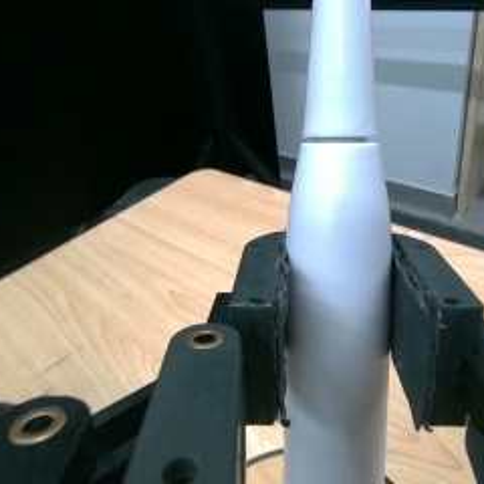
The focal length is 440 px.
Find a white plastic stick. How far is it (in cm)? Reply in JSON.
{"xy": [337, 226], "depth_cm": 8.8}
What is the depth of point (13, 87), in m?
1.073
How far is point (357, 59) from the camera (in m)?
0.088
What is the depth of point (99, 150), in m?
1.290
